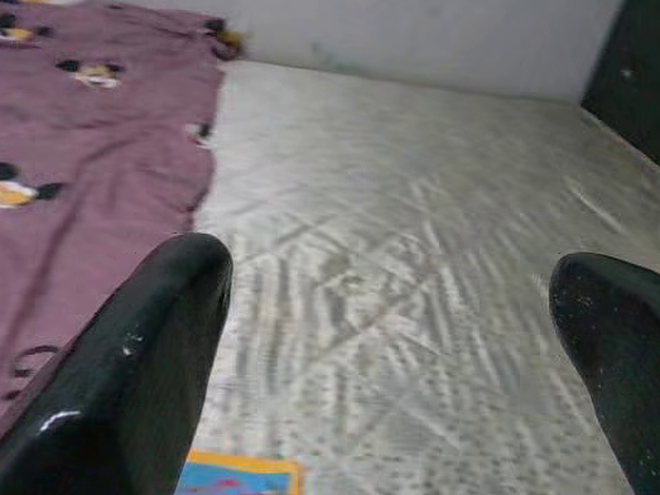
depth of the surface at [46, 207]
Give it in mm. The surface at [46, 207] is at a depth of 716 mm.
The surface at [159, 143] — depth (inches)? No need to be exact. The surface at [159, 143] lies at roughly 36 in from the camera.
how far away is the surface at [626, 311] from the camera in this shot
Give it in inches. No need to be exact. From the viewpoint of this photo, the surface at [626, 311] is 3 in away.
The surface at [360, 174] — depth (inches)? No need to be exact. Measured from the camera, the surface at [360, 174] is 38 in away.
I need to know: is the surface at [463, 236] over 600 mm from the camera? yep
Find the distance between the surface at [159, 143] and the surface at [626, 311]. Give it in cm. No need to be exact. Measured point to point, the surface at [159, 143] and the surface at [626, 311] are 92 cm apart.
